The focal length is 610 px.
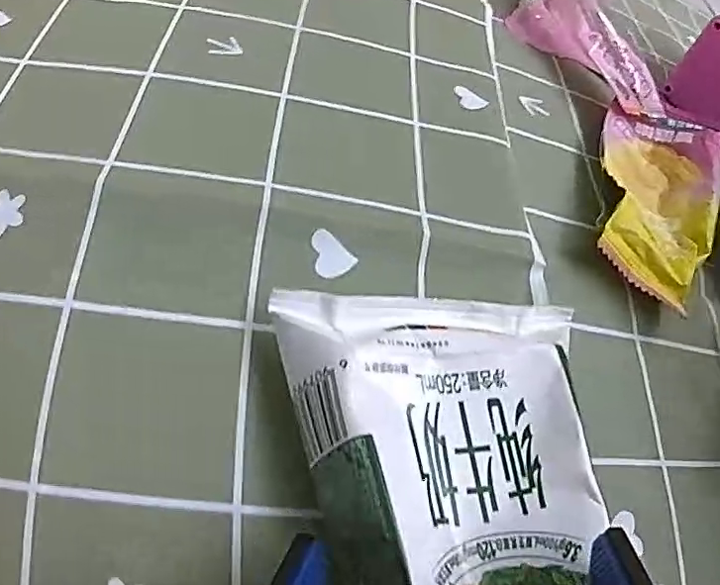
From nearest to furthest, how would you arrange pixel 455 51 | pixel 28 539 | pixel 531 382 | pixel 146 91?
pixel 28 539 < pixel 531 382 < pixel 146 91 < pixel 455 51

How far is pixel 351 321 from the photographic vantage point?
144 mm

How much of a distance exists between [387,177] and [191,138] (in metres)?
0.066

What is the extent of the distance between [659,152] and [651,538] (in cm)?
17.4

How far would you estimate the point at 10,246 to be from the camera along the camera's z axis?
14.8cm

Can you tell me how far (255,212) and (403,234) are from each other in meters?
0.046

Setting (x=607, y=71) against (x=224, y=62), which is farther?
(x=607, y=71)

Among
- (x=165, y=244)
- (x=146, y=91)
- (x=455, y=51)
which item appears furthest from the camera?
(x=455, y=51)

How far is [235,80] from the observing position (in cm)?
20.6

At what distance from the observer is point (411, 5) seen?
0.271 meters

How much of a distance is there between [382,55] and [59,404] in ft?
0.597

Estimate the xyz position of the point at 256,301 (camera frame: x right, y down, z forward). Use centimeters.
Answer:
(-2.8, 0.2, 16.2)

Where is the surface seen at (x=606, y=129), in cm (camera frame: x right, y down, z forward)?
(10.6, -7.7, 25.1)

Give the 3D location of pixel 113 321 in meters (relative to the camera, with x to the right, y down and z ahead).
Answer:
(-0.063, 0.005, 0.147)

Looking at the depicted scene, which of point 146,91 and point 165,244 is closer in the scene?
point 165,244

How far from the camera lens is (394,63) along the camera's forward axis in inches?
9.43

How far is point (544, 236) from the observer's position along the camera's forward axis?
213 millimetres

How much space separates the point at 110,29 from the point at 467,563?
217 millimetres

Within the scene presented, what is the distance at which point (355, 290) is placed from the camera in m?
0.174

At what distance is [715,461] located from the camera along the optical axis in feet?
0.608

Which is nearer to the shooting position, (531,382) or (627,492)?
(531,382)

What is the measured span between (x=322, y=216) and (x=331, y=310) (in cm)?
4.8

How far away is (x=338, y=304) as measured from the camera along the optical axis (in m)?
0.148
